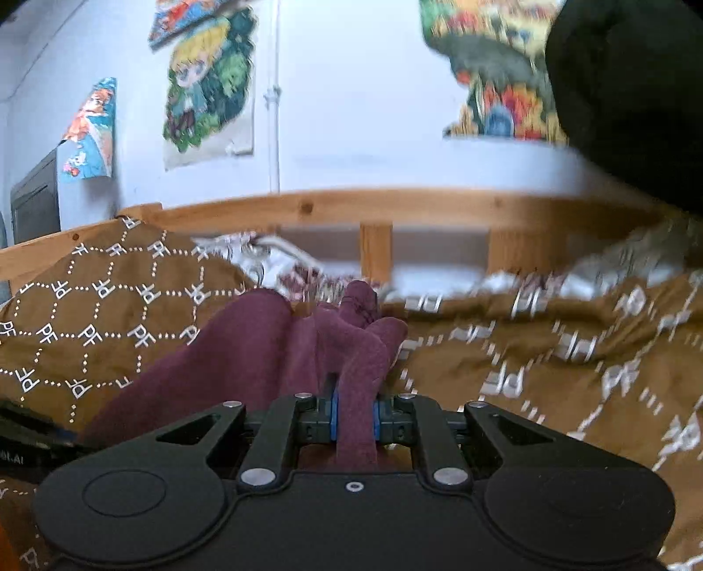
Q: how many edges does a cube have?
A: 12 edges
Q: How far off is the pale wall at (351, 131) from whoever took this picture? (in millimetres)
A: ~504 millimetres
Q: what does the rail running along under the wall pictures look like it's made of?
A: it looks like it's made of wood.
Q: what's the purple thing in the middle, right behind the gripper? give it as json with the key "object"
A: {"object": "crumpled cloth"}
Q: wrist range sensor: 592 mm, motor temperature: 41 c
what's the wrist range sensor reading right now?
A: 592 mm
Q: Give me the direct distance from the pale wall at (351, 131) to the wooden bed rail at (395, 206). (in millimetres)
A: ~169 millimetres
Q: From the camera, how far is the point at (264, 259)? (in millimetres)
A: ~497 millimetres
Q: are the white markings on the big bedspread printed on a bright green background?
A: no, the background is brown
